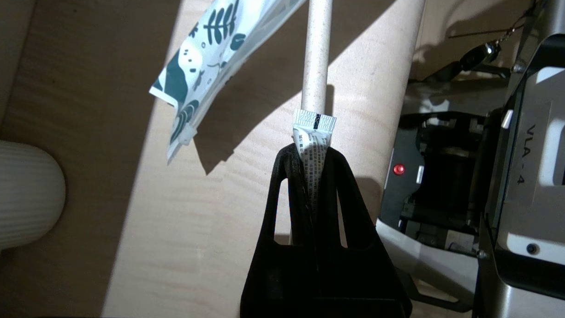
- How far off is the spot at (61, 259) from whoever took this picture in metres? A rough figure will do. Digits only.
= 0.27
- How far off is the spot at (149, 123) from whoever took this picture in metres? A rough figure will do. Digits only.
= 0.27
- How far off is the spot at (530, 304) from whoever took this picture in metres? A rough figure will do. Digits only.
= 0.29
- How far off is the spot at (496, 10) from whoever took this picture in metres? A rough figure will do. Digits only.
= 0.91
- How far off is the spot at (478, 273) from whoever took this picture in metres? A rough figure will do. Digits only.
= 0.34
- How far off is the spot at (488, 225) from whoever took this picture in metres? A rough figure will do. Digits only.
= 0.35
- Looking at this photo, what's the depth of the spot at (302, 192) in metres? A rough figure will do. Digits only.
= 0.10
